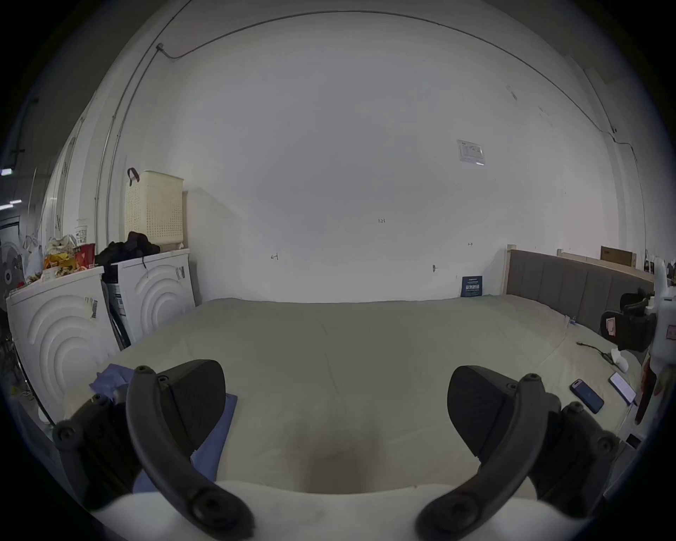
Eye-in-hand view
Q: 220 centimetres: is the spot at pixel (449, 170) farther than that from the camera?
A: No.
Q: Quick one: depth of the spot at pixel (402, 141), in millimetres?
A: 1012 millimetres.
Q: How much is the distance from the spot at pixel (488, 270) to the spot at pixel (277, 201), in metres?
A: 1.453 metres.
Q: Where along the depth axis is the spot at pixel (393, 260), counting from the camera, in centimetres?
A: 114.1 centimetres.
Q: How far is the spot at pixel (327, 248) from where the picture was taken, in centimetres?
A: 114.4 centimetres.
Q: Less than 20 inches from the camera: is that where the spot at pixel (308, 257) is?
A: No.
